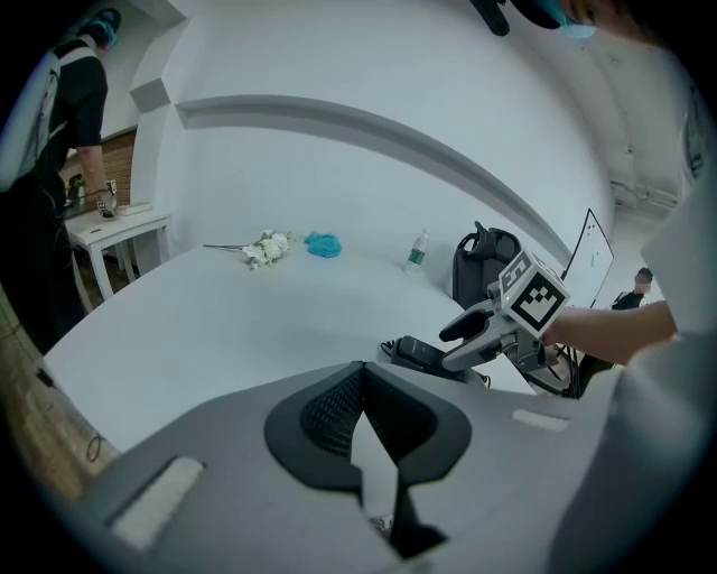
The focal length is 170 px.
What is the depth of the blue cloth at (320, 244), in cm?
76.8
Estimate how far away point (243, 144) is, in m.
0.707
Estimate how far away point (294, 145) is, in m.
0.764
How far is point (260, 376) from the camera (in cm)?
19.6
